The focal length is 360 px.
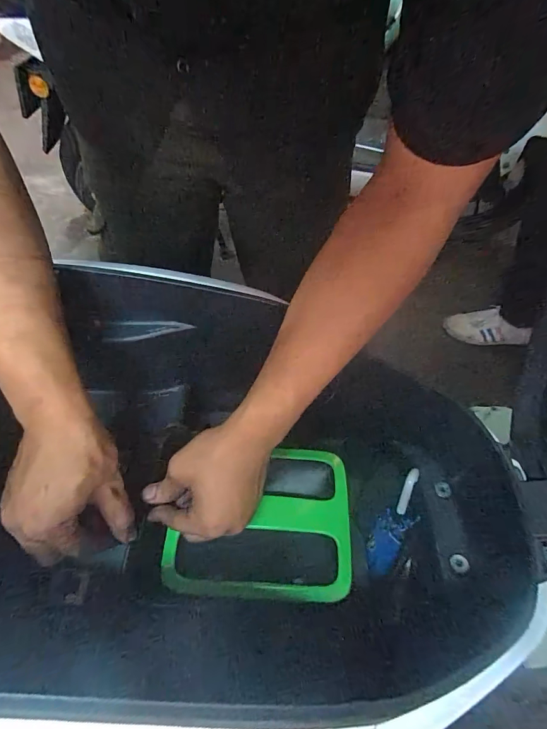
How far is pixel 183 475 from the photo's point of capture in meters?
0.298

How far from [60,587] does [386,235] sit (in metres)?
0.397

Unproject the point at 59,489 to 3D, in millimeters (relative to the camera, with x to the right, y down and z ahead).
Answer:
(-148, 86, 248)

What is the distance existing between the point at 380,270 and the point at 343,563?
0.260 meters

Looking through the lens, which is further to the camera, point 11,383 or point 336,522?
point 336,522

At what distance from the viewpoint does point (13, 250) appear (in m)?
0.242

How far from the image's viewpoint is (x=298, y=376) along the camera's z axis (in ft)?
0.966

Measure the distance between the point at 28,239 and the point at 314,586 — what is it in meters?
0.362

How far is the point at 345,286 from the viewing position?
0.283 meters

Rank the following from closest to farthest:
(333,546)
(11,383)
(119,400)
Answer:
(11,383) → (333,546) → (119,400)

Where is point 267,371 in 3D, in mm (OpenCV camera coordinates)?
(-5, 6, 311)

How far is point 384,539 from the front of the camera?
43.0cm

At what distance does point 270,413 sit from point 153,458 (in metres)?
0.165

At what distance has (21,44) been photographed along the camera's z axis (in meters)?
0.884

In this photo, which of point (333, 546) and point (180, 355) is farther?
point (180, 355)

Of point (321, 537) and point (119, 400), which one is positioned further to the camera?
point (119, 400)

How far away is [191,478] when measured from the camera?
11.61 inches

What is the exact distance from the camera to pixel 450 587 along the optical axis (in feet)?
1.234

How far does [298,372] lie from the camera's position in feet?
0.965

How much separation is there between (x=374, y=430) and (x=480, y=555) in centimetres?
18.1

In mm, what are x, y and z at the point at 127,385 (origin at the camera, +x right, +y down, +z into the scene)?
(-159, 22, 391)

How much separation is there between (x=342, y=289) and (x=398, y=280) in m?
0.042

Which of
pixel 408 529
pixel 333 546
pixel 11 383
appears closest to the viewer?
pixel 11 383
